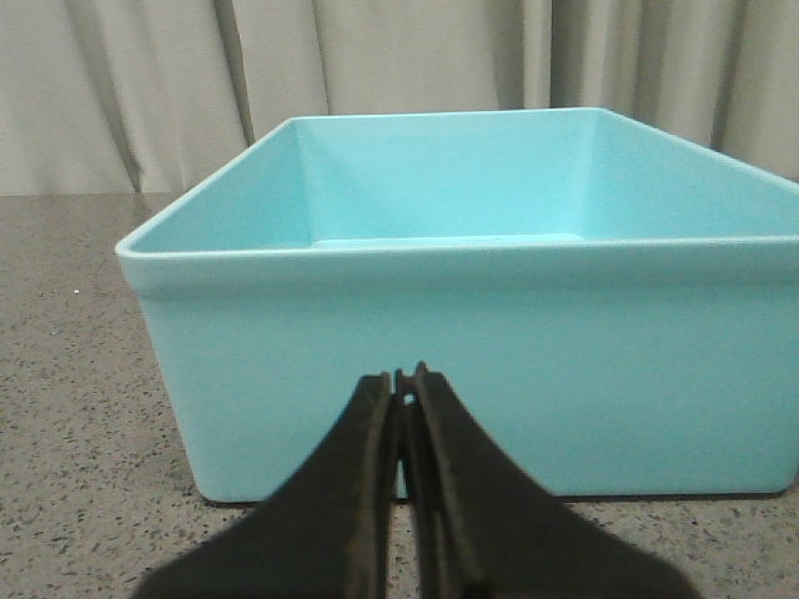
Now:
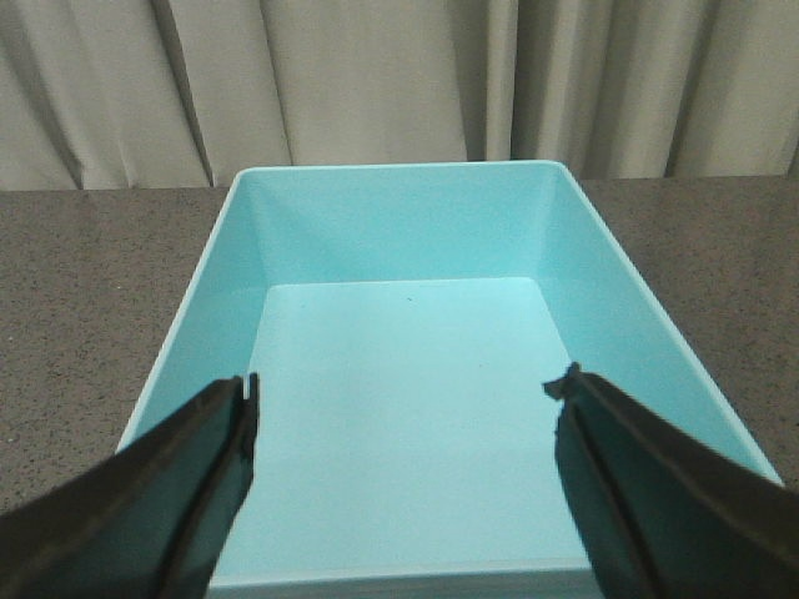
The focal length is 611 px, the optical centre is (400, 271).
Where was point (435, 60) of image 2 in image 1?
[474, 58]
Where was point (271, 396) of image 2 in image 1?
hidden
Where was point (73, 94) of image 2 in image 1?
[139, 98]
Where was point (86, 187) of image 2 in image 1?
[144, 191]
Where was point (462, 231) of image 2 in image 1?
[506, 182]
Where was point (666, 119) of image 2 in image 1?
[704, 114]
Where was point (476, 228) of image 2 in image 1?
[520, 179]
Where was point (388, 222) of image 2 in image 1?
[433, 173]
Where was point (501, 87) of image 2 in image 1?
[539, 85]
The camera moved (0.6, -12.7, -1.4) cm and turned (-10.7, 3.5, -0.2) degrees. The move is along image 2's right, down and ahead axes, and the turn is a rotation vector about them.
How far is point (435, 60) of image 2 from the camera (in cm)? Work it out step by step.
Same point in image 1: (474, 58)
Lens distortion: small
With the camera's turn undone = (474, 58) rotated by (10.7, -3.5, 0.2) degrees = (442, -79)
Disparity in y = -79 - 60 = -139 px
Pixels from centre = -79 - 271 = -350 px
Depth = (focal length * move down - pixels from centre * move ahead) / disparity = (611 * (-12.7) - (-350) * (-1.4)) / (-139) = (-7759.7 - 490) / (-139) = -8249.7 / (-139) = 59.4 cm
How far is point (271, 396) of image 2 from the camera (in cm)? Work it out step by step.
Same point in image 1: hidden, so can't triangulate
Depth ~ 39.5 cm
